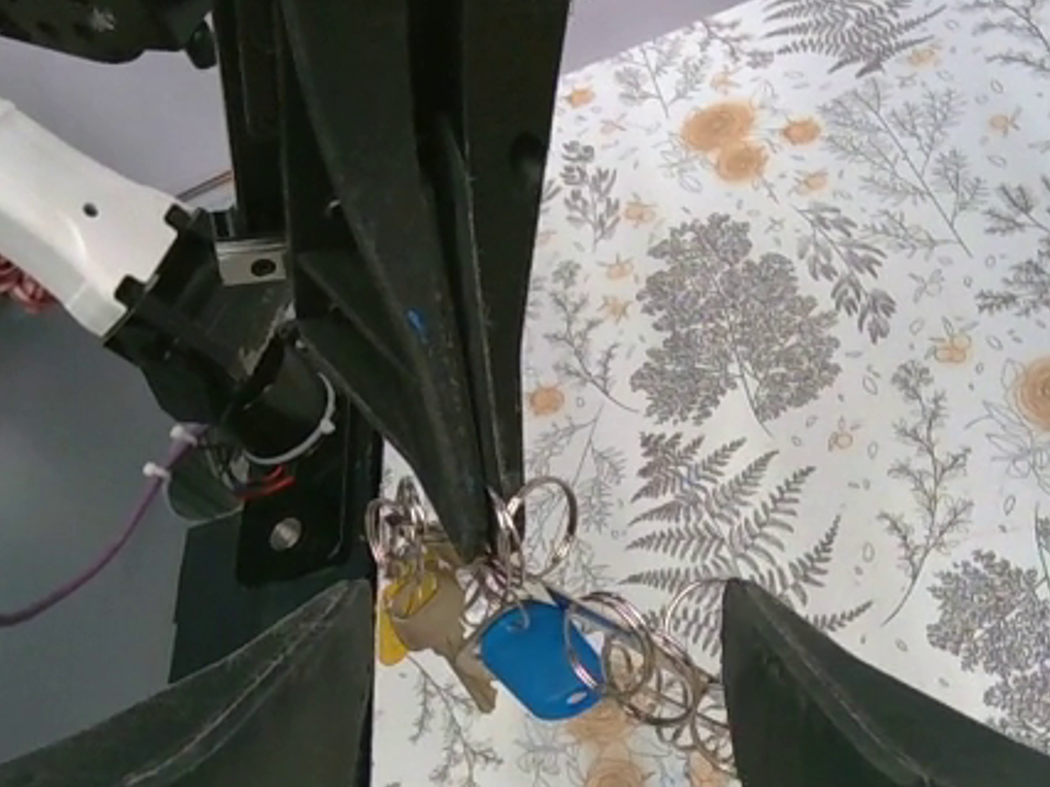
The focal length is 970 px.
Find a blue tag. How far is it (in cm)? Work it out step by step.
Location: (521, 640)
Endpoints: (500, 614), (590, 705)
Apparent size = √((590 - 500)² + (705 - 614)²) = 128 px
Real size ≈ 2.7 cm
Depth = focal length · real size / apparent size = 970 · 2.7 / 128 = 20.5 cm
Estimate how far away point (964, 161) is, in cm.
50.4
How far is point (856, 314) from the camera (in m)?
0.477
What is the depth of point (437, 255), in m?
0.191
